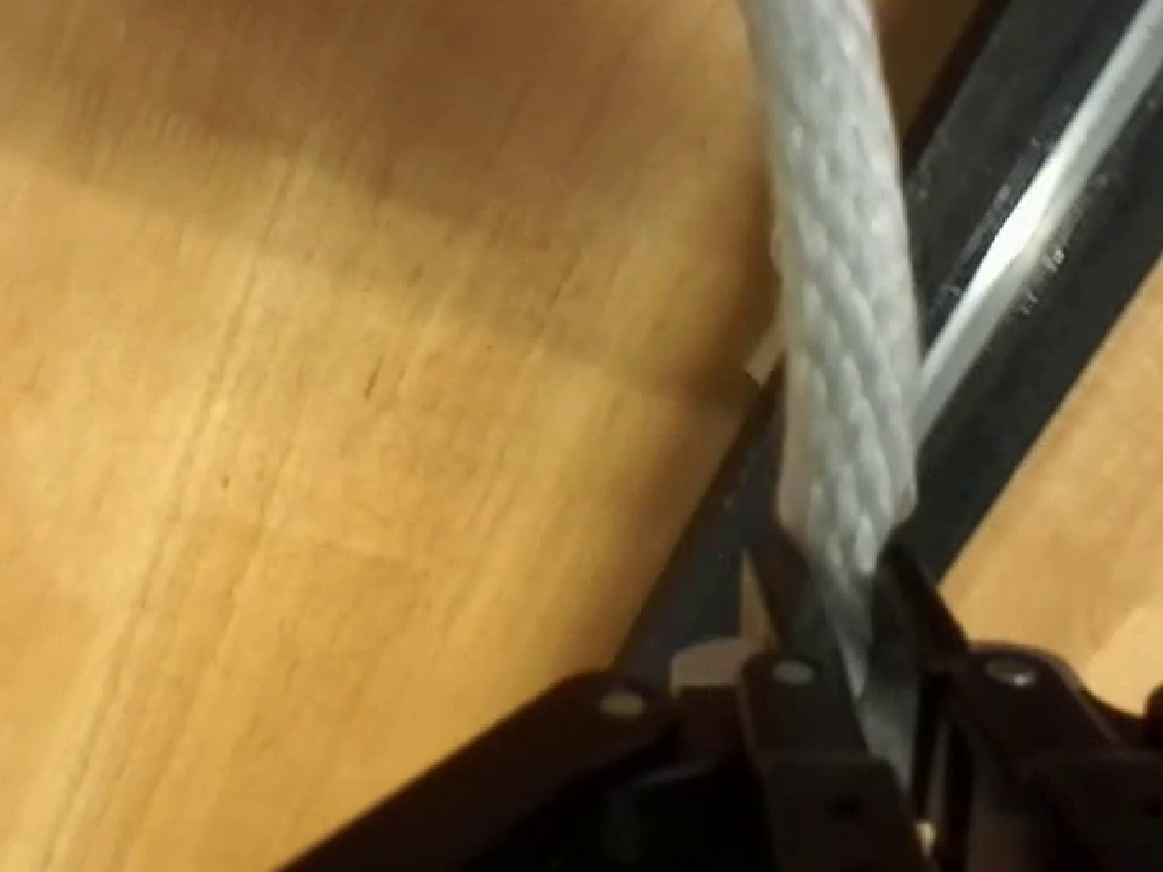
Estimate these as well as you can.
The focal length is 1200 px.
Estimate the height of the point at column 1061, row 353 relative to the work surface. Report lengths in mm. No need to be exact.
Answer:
59
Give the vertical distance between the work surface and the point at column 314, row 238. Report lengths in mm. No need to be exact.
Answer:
0
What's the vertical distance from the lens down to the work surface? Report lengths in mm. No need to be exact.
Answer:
290
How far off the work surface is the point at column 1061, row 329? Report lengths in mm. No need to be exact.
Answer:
59
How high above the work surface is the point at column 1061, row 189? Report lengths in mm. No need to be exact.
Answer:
59
